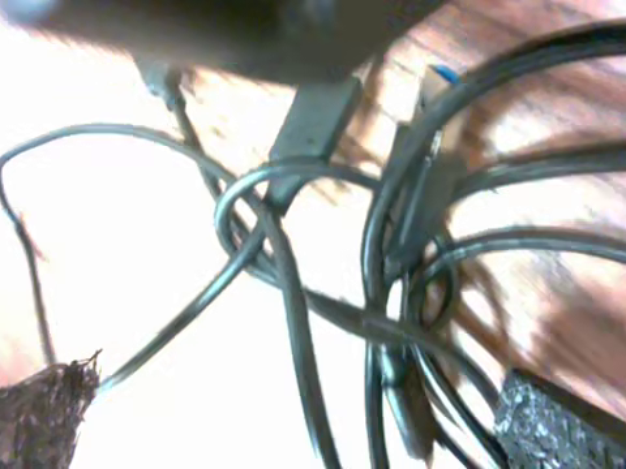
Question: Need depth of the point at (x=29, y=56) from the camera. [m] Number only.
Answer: 0.178

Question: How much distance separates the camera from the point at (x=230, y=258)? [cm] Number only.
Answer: 13.1

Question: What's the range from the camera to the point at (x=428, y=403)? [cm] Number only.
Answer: 11.6

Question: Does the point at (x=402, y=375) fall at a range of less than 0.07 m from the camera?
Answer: No.

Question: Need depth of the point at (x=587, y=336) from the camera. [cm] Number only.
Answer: 9.7

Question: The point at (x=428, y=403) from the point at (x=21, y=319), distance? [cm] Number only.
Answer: 22.6

